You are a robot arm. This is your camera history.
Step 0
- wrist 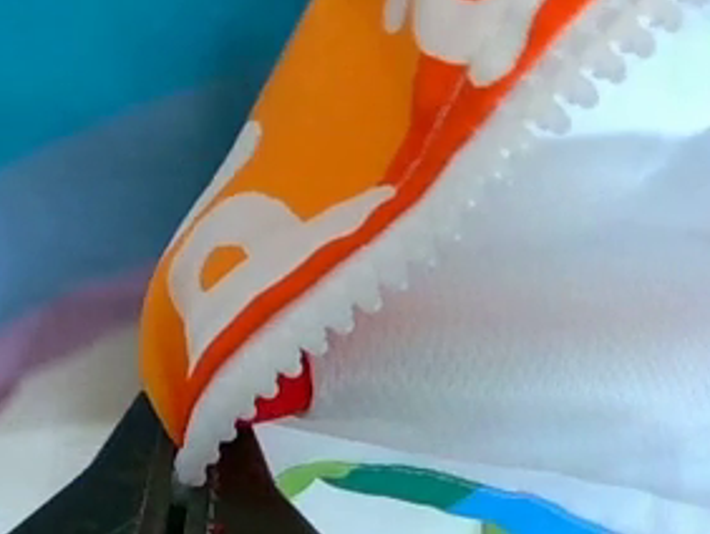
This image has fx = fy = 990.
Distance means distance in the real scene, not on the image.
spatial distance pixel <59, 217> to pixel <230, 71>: 46 millimeters
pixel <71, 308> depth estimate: 212 millimeters
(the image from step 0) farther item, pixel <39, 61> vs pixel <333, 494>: pixel <333, 494>
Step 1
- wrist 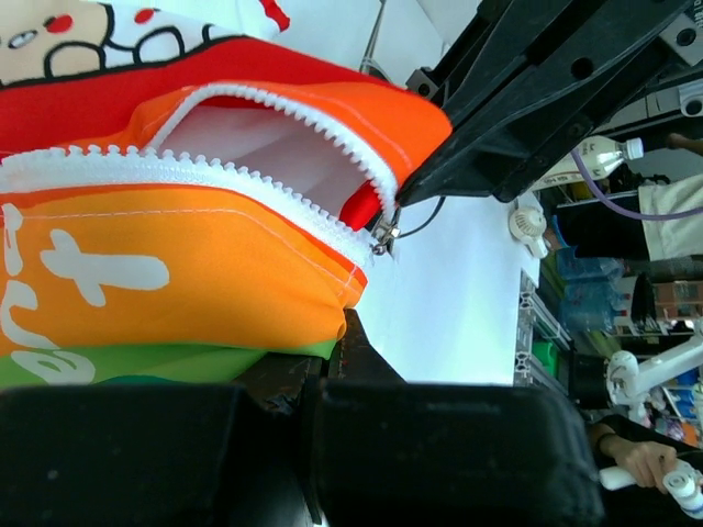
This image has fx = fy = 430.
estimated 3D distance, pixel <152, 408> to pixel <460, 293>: 626 millimeters
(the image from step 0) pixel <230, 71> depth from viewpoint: 198 millimeters
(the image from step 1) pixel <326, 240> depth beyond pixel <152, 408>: 86 millimeters
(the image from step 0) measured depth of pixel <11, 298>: 205 millimeters
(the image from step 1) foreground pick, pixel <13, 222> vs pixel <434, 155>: pixel <13, 222>
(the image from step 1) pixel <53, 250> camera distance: 98 millimeters
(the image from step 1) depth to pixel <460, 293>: 633 millimeters
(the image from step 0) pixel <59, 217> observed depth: 200 millimeters
